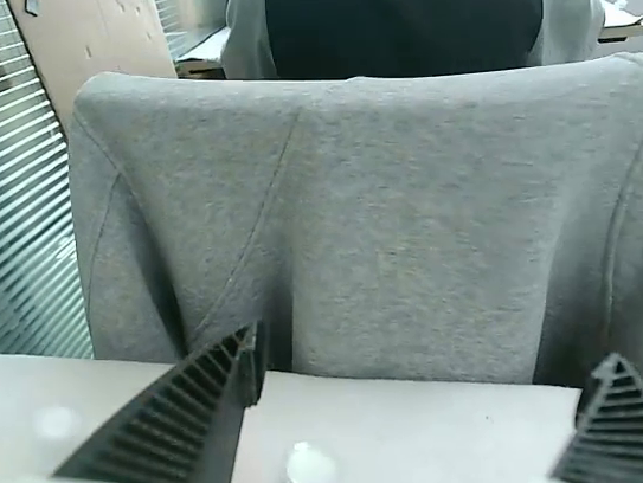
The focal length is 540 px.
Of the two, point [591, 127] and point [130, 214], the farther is point [130, 214].
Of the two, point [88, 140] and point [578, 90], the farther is point [88, 140].
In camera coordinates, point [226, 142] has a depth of 33.7 centimeters.
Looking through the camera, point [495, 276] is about 33.6 centimeters away.
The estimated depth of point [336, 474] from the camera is 32.2 centimeters.
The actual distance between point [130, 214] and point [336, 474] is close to 23.0 centimeters.
